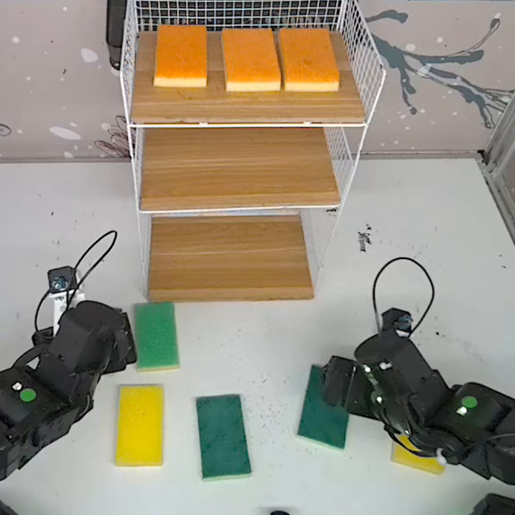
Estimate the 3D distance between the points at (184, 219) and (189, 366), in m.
0.300
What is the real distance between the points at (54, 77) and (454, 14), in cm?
75.2
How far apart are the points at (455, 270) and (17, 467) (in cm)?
83.9
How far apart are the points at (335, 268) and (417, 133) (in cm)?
37.7
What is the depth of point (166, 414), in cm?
88.3
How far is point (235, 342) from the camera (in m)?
0.960
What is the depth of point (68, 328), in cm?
60.0
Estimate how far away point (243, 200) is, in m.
0.841
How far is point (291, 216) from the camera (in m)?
1.120
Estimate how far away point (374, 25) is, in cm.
103.6
